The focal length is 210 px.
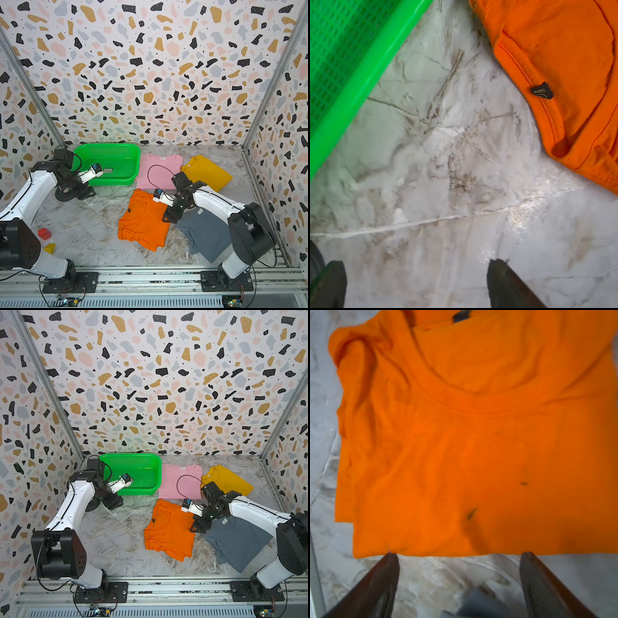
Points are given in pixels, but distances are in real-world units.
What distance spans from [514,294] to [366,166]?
20.2 cm

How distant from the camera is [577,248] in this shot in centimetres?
26.7

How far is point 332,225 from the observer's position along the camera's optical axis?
22.7cm

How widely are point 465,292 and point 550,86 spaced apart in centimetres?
23.1

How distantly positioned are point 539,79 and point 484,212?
0.145 m

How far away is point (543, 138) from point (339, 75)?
231 millimetres

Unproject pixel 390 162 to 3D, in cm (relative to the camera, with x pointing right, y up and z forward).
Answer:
(-8.5, -0.9, 23.2)

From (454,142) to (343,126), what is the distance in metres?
0.127

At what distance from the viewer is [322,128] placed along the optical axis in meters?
0.134

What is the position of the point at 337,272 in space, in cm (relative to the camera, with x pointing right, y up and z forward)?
(-5.2, -4.6, 7.9)

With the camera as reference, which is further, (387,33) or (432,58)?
(432,58)

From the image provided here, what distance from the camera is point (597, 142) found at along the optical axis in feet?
0.809

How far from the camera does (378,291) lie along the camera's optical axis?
0.784ft

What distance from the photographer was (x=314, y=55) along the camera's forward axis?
204 millimetres

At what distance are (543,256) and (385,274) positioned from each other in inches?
7.15

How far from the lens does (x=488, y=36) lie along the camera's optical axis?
24.0 centimetres

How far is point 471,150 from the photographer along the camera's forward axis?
24.4 cm

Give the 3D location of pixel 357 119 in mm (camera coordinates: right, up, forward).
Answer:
(-122, 37, 223)

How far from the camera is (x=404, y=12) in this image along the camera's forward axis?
132 millimetres
